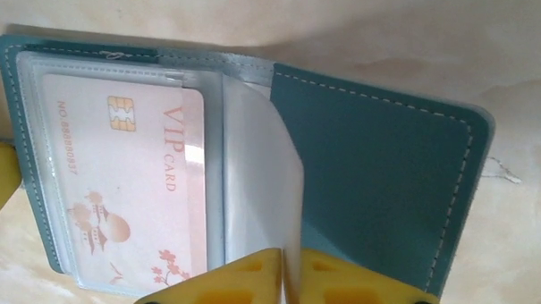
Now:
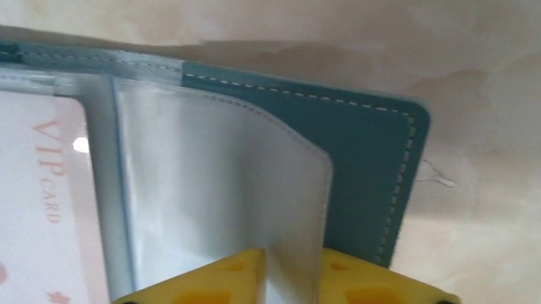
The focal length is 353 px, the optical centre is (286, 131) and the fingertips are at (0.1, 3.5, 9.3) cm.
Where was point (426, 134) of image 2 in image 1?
[488, 140]
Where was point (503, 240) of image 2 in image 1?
out of view
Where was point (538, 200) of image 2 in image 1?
out of view
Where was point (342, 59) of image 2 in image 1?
[423, 70]
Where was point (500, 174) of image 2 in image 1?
out of view
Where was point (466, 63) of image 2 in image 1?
[534, 74]
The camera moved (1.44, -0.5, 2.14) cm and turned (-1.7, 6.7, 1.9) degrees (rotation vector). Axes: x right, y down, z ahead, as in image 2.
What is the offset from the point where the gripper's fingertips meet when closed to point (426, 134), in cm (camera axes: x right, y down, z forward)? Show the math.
Match in image 1: (488, 140)
Lens distortion: too large to triangulate
Depth ~ 8.9 cm
Right of the camera = (x - centre x) * depth / focal length = (426 - 286) * 8.9 / 353 = 3.5 cm
Down from the camera = (y - centre y) * depth / focal length = (134 - 131) * 8.9 / 353 = 0.1 cm
From the fingertips = (right, down, depth) - fingertips = (3.5, 0.1, 8.9) - (0.1, 3.5, 9.3) = (3.4, -3.4, -0.4) cm
Would closing now pinch that exact spot? no
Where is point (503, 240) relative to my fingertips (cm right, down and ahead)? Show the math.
Match in image 1: out of view, so can't triangulate
Depth ~ 10.9 cm
Right of the camera = (x - centre x) * depth / focal length = (503 - 286) * 10.9 / 353 = 6.7 cm
Down from the camera = (y - centre y) * depth / focal length = (240 - 131) * 10.9 / 353 = 3.4 cm
From the fingertips = (right, down, depth) - fingertips = (6.7, 3.4, 10.9) - (0.1, 3.5, 9.3) = (6.6, -0.1, 1.6) cm
Would closing now pinch that exact spot? no
